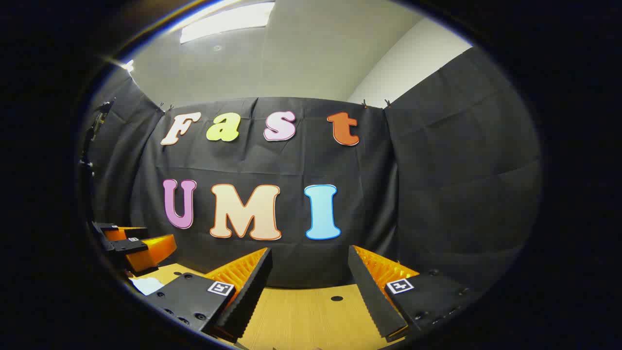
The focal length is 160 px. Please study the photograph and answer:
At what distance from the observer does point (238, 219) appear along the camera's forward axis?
0.666 m

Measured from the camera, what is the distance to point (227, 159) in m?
0.750

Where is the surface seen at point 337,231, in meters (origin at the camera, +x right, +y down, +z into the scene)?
(0.133, 0.297, 0.736)

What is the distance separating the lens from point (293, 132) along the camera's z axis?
863 millimetres

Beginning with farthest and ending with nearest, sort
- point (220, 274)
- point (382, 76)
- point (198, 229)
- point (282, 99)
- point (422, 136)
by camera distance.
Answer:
1. point (382, 76)
2. point (282, 99)
3. point (422, 136)
4. point (198, 229)
5. point (220, 274)

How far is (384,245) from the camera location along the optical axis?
0.760 m

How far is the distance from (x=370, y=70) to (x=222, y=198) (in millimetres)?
2229

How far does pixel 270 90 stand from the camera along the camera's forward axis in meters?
1.892

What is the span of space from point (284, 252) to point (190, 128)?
105.8 cm

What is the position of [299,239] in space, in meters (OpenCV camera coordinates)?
(-0.059, 0.334, 0.701)

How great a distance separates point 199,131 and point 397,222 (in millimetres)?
1396

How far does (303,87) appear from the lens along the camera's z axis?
6.199 ft

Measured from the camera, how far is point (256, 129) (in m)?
0.840

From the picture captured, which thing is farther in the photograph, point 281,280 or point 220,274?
point 281,280

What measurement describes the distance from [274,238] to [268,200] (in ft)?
0.717

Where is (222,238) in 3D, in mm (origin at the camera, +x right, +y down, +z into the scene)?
(-433, 331, 618)

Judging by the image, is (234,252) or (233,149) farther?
(233,149)

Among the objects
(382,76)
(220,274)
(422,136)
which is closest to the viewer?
(220,274)

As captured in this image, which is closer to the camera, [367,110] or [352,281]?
[352,281]

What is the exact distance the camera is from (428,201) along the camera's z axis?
62.6 cm

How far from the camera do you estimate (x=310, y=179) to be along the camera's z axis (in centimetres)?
80.3

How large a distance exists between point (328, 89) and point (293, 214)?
2104 mm

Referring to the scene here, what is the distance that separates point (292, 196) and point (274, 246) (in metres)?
0.296
